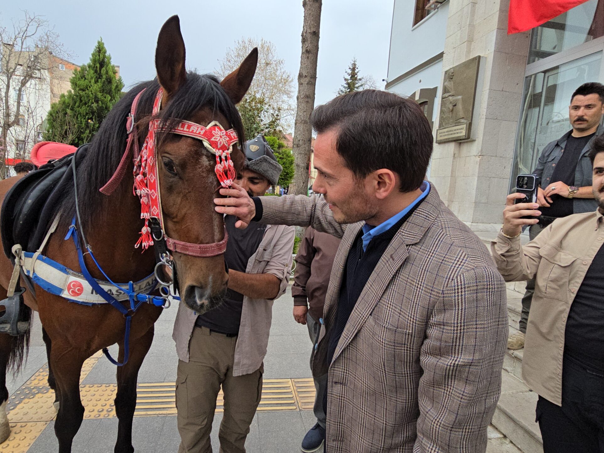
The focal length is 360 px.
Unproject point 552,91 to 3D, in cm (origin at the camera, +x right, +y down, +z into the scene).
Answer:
(373, -203, 571)

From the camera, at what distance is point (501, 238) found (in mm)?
1695

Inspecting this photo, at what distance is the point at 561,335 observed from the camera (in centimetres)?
177

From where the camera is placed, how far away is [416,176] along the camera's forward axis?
1.09 metres

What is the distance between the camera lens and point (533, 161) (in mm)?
5967

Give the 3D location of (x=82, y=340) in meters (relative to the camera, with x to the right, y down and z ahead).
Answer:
(-1.15, 0.60, 1.81)

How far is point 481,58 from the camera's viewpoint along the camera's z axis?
5.87 m

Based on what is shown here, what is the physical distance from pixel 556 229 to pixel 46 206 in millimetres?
2690

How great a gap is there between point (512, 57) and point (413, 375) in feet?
20.5

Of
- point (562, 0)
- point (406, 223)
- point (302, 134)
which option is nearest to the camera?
point (406, 223)

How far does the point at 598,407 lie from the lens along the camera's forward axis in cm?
165

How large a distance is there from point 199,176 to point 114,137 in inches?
21.9

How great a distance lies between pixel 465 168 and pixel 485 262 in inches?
223

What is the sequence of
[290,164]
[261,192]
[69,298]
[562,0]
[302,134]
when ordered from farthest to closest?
[290,164], [302,134], [562,0], [261,192], [69,298]

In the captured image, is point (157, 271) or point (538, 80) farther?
point (538, 80)

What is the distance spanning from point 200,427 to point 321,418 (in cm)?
106

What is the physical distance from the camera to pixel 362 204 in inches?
44.7

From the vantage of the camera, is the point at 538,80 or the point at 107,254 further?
the point at 538,80

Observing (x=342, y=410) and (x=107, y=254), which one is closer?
(x=342, y=410)

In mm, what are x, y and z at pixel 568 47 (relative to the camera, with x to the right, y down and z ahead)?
(3832, -2581, 5512)

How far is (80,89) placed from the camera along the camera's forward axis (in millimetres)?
12647

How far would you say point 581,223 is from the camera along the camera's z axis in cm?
190

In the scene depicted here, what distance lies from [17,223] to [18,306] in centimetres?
49
